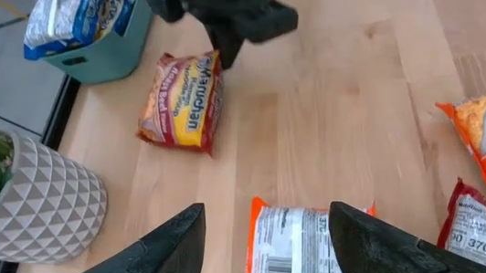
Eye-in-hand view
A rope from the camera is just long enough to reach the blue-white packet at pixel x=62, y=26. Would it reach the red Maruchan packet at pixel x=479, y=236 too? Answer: yes
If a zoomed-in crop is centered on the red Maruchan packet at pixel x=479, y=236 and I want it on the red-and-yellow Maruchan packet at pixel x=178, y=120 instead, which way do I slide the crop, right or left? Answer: left
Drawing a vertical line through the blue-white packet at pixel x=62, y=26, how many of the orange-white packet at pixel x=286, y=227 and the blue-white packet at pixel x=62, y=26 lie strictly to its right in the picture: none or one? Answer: one
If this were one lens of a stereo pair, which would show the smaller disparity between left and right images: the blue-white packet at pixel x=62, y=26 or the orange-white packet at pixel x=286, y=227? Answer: the blue-white packet
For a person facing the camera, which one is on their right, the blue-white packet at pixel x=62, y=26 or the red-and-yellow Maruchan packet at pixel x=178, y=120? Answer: the blue-white packet
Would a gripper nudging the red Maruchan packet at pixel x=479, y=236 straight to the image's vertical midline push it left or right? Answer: left
